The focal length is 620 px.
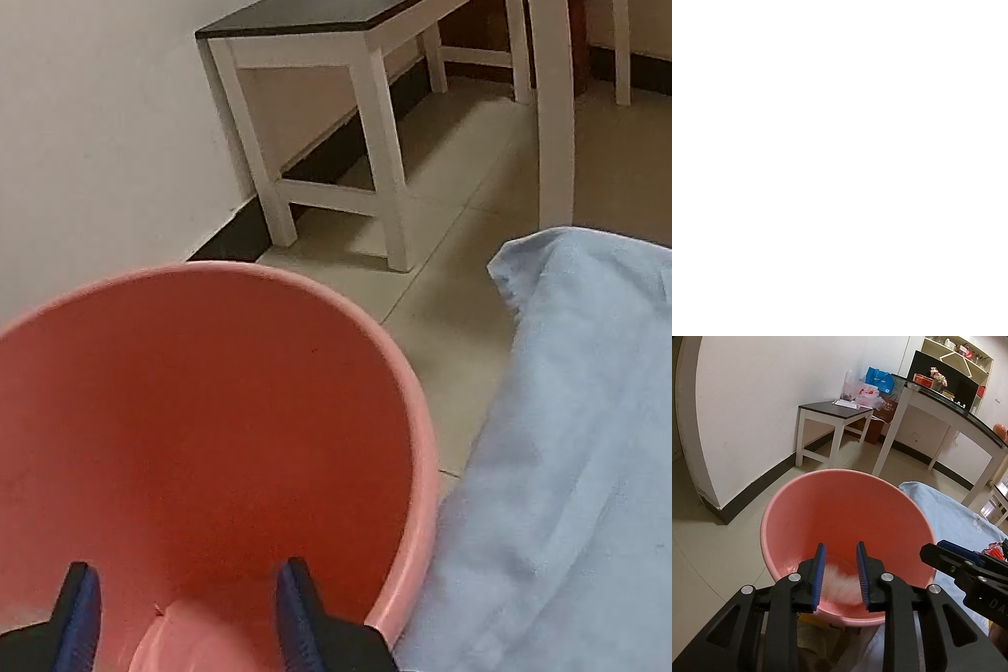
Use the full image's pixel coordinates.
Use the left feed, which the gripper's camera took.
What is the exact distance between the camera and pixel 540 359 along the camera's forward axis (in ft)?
0.75

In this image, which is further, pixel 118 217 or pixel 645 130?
pixel 645 130

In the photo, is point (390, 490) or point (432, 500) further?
point (390, 490)

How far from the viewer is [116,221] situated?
885 mm

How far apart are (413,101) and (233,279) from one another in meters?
1.55

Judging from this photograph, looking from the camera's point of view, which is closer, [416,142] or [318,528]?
[318,528]

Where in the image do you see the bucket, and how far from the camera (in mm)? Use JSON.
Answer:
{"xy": [157, 445], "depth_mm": 297}

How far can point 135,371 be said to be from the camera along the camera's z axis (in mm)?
279

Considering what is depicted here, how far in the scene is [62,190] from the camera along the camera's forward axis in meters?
0.79

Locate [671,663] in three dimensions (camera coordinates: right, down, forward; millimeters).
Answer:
(106, 88, 144)

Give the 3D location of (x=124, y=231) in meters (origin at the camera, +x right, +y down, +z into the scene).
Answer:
(-0.319, -0.168, 0.904)

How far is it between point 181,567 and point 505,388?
211 mm

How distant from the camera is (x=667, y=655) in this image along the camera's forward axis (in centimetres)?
14.6

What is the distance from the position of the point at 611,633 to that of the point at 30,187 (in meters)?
0.82

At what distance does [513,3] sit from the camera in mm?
1416

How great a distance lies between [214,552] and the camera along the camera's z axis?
0.32m

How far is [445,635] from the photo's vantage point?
15.8 cm

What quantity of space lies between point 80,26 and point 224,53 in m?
0.26
